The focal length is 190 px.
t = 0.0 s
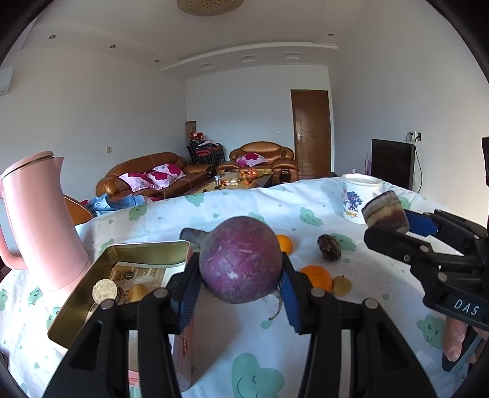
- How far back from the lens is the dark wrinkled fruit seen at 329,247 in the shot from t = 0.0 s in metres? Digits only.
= 0.25
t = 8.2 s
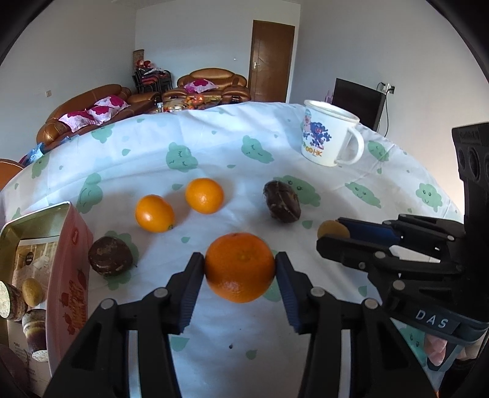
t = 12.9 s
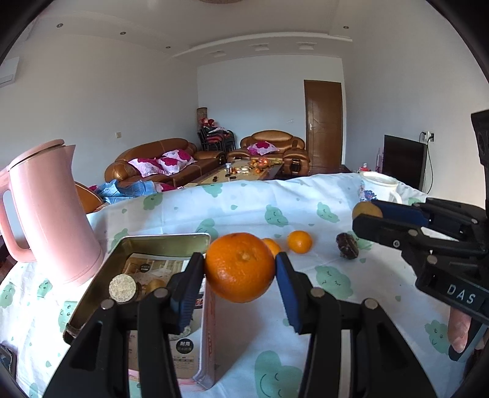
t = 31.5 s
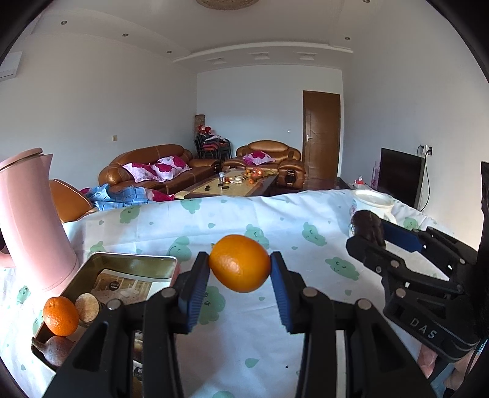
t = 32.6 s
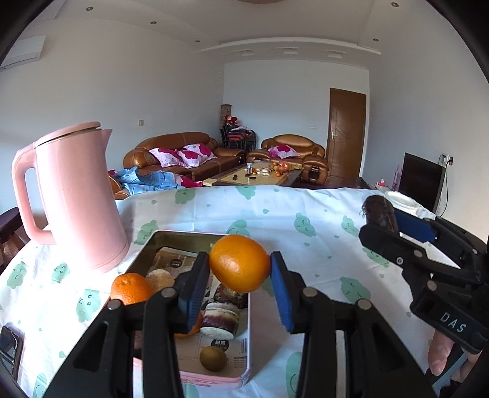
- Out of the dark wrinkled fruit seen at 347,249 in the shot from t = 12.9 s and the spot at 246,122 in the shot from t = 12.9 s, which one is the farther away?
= spot at 246,122 in the shot from t = 12.9 s
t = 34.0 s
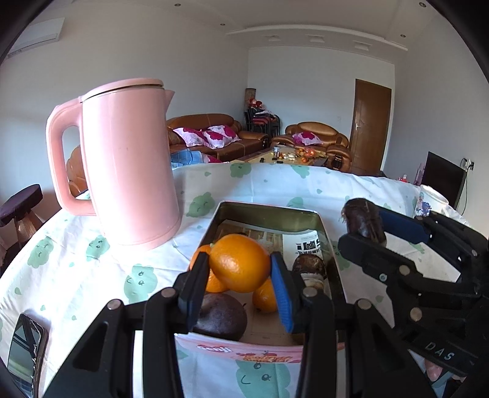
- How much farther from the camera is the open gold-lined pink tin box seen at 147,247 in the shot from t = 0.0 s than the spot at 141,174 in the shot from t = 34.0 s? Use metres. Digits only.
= 0.05
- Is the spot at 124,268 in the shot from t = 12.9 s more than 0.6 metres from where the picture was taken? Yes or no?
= no
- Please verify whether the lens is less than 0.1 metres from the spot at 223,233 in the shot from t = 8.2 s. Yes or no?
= no
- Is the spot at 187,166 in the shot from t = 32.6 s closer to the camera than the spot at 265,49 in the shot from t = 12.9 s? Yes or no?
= yes
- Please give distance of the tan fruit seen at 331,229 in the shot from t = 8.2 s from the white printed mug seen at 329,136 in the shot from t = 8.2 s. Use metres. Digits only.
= 0.19
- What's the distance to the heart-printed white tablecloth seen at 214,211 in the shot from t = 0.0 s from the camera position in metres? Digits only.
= 0.39
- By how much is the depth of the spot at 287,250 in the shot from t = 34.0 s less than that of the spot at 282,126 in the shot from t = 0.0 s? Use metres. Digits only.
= 3.64
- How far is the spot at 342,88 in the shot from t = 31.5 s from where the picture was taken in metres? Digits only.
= 3.14
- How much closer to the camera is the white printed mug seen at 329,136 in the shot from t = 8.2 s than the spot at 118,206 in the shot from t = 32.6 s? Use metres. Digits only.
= 0.11
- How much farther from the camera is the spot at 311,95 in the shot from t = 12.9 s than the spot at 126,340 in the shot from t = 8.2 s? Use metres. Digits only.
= 3.37
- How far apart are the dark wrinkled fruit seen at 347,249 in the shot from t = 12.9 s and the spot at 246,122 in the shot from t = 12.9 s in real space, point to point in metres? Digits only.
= 4.35
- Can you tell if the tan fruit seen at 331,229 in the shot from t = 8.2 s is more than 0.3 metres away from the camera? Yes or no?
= no
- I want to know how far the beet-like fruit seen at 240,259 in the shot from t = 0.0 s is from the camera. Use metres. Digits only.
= 0.08
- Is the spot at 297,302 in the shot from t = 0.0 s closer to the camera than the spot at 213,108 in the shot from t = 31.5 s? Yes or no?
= yes
